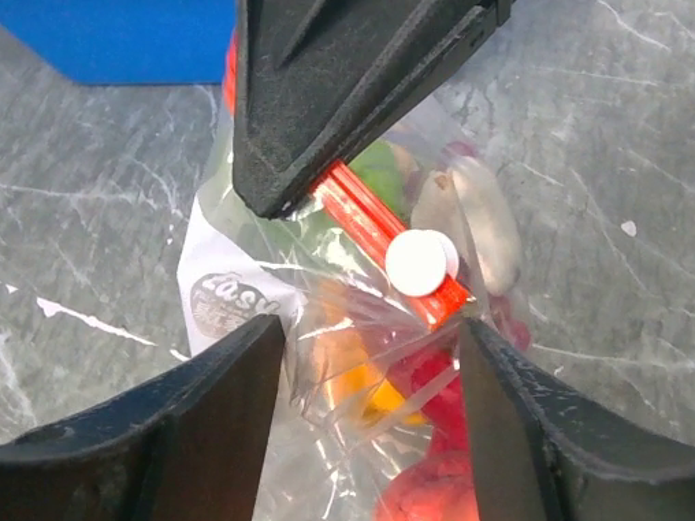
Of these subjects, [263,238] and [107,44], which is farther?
[107,44]

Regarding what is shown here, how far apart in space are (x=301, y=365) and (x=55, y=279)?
329 millimetres

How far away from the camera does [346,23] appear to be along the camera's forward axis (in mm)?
138

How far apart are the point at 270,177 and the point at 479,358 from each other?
0.067m

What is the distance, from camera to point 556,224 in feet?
1.199

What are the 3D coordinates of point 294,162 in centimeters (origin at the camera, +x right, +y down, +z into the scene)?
(-1.2, -2.4, 14.4)

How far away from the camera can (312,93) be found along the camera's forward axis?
0.464 ft

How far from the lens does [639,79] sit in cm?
39.8

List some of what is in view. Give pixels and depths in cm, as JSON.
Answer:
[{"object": "orange-red zip strip", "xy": [389, 237], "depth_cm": 14.4}]

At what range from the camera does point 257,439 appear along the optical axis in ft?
0.424

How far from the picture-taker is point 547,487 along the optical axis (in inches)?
2.67

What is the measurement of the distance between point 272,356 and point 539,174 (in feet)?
0.956

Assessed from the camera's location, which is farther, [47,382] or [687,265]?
[47,382]

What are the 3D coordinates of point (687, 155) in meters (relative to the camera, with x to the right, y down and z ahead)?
(0.221, -0.069, 0.366)

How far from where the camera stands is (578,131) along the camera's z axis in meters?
0.391

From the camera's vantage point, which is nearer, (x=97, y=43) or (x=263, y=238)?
(x=263, y=238)

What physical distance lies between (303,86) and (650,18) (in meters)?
0.389

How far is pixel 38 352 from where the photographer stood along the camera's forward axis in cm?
40.4
